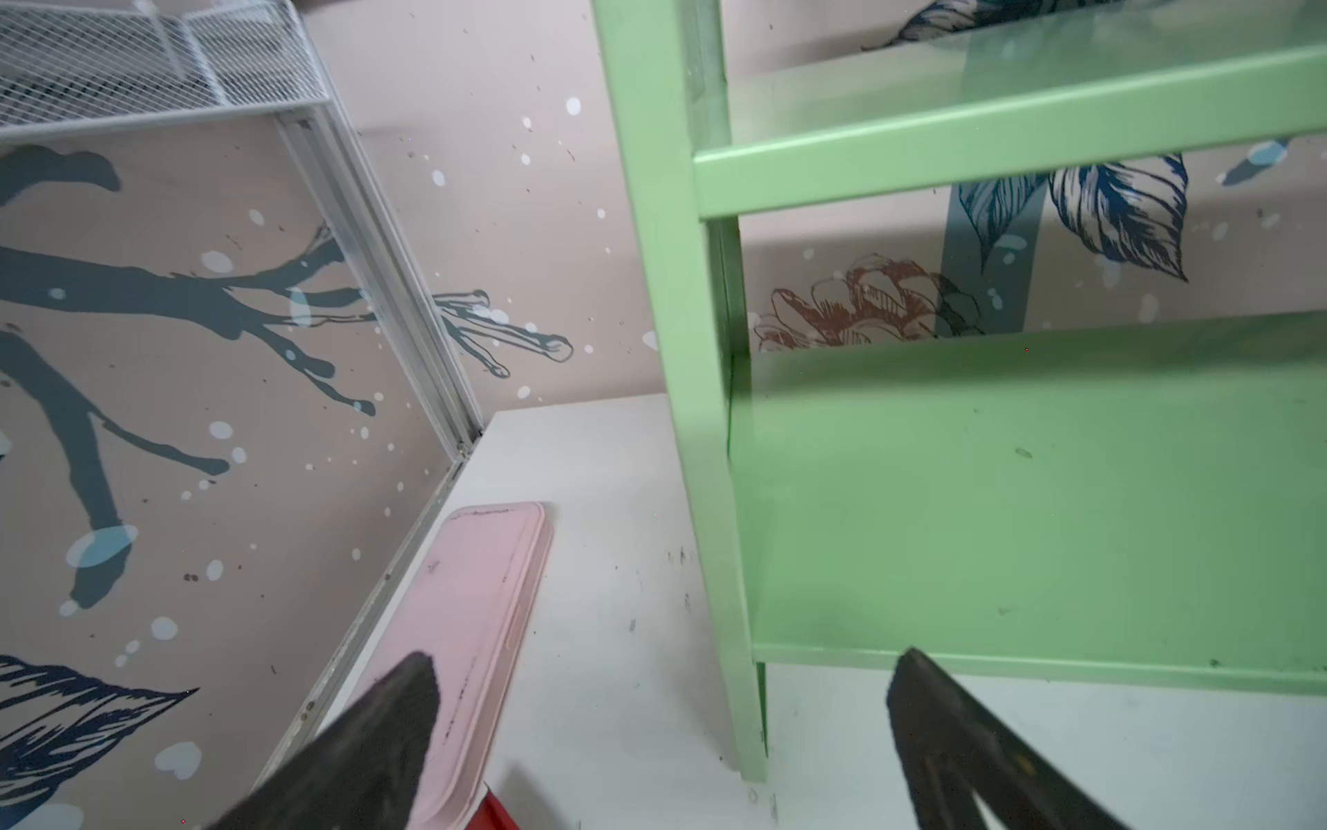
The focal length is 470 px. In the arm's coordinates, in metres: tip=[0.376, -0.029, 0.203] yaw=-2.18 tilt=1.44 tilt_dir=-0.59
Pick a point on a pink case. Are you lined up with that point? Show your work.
Pink case: at (463, 612)
Spot straight below the gripper: (699, 797)
Gap right in the picture ≈ -0.163 m
Gap up in the picture ≈ 0.135 m
Picture right, in the arm's axes = (cos(yaw), sin(yaw)) = (cos(-2.18), sin(-2.18)) = (-0.572, -0.820)
Picture up, in the arm's axes = (-sin(yaw), cos(yaw)) = (0.820, -0.572)
Move = gap right * picture right + gap up * picture up = -0.163 * (-0.572, -0.820) + 0.135 * (0.820, -0.572) = (0.204, 0.056) m
Target = tip + move = (0.376, -0.029) + (0.204, 0.056) = (0.580, 0.027) m
Distance to move = sqrt(0.204^2 + 0.056^2) = 0.212 m
Lined up (within 0.02 m)? 0.212 >= 0.02, so no
